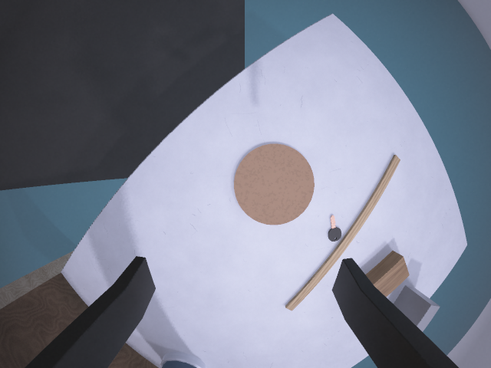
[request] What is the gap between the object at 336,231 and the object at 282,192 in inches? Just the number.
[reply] 1.5
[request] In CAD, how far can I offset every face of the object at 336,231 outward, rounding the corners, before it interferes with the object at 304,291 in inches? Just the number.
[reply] 0.2
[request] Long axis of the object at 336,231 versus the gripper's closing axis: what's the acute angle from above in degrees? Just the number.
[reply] 77
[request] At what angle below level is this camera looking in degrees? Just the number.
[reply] 86
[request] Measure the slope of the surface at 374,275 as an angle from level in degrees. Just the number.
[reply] 90
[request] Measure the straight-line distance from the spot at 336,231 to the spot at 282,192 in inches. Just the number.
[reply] 3.8
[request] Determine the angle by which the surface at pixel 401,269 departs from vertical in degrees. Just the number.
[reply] 90
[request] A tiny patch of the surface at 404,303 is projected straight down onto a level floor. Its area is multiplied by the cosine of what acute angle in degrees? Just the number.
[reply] 90
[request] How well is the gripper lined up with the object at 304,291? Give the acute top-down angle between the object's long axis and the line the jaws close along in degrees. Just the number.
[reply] 55
